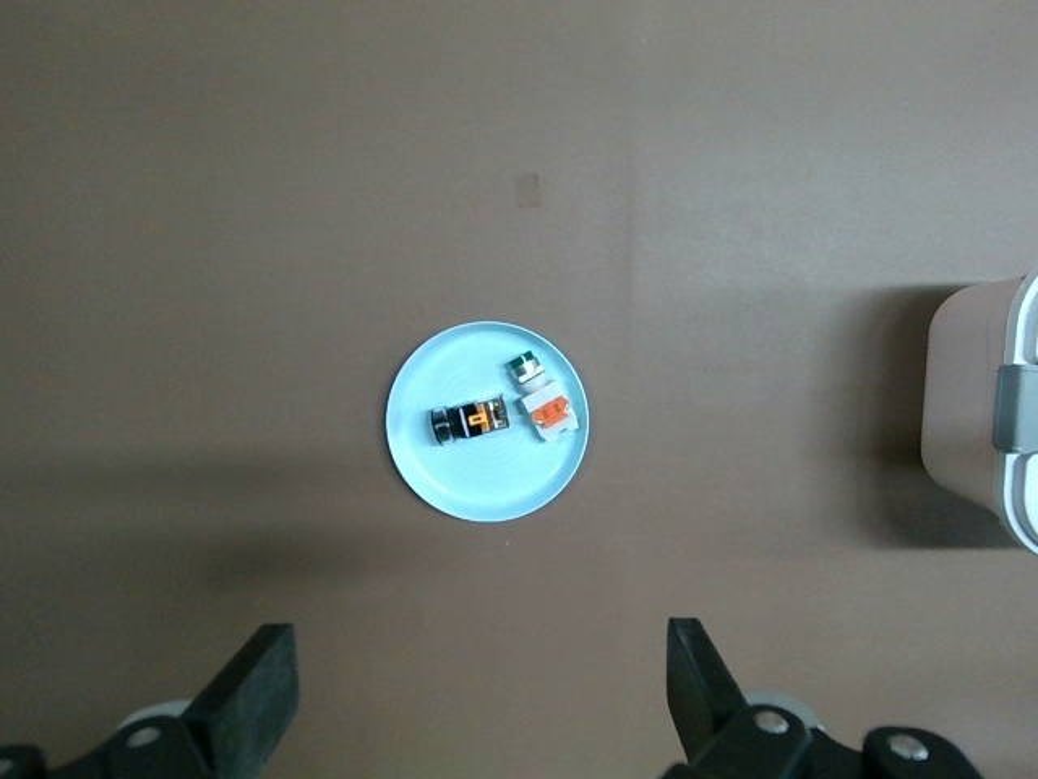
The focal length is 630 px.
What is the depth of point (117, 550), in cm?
58.8
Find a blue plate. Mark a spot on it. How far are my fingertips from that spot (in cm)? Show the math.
Where the fingertips would meet: pixel (485, 634), depth ≈ 16.4 cm
Blue plate: pixel (471, 487), depth ≈ 59.0 cm
Forward = object depth − fingertip depth = 59.0 − 16.4 = 42.6 cm
Right of the fingertips ≈ -4.0 cm
Down from the fingertips ≈ 2.3 cm
Total distance = √(forward² + right² + down²) = √(42.6² + (-4.0)² + 2.3²) = 42.8 cm
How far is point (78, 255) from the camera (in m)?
0.559
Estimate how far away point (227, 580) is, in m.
0.595
